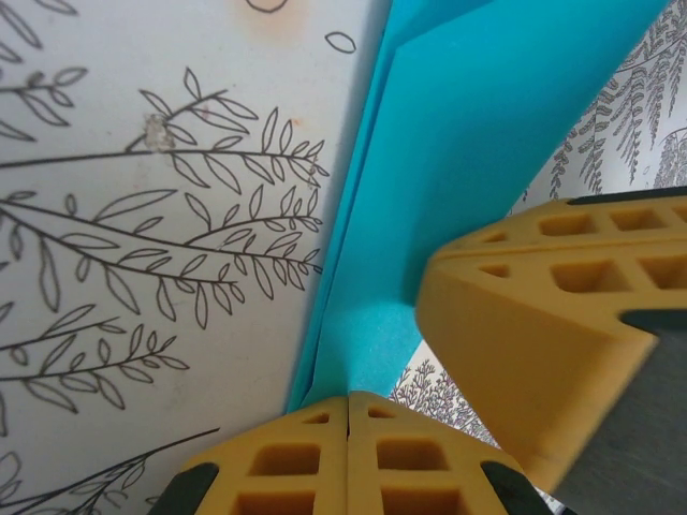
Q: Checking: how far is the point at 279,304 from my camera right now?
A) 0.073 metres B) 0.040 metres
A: A
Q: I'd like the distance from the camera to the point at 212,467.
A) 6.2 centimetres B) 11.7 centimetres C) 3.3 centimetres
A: A
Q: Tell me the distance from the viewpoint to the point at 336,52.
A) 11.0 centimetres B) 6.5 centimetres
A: B
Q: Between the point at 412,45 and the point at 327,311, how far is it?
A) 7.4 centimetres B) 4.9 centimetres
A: B
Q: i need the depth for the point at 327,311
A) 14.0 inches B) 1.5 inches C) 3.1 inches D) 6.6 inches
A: C
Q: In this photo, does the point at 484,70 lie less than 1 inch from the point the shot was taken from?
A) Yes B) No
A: B
